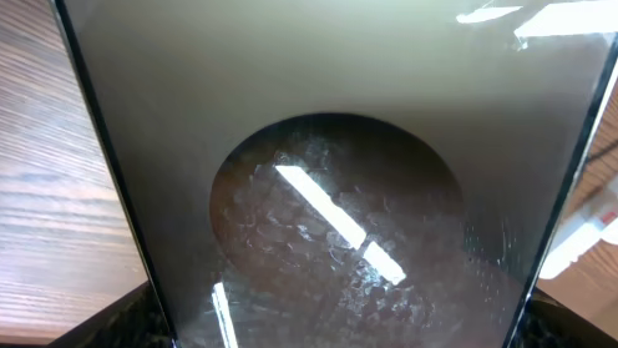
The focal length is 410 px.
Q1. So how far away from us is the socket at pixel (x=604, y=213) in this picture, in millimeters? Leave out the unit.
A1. 479

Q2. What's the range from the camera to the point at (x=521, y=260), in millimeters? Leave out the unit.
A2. 73

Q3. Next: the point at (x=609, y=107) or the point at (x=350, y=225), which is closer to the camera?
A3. point at (x=350, y=225)

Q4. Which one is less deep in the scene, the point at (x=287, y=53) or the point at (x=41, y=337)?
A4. point at (x=287, y=53)

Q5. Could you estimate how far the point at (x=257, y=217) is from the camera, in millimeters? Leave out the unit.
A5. 74

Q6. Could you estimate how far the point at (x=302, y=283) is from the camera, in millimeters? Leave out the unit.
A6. 81

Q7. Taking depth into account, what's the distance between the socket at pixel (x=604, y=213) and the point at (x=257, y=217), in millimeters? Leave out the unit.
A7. 559

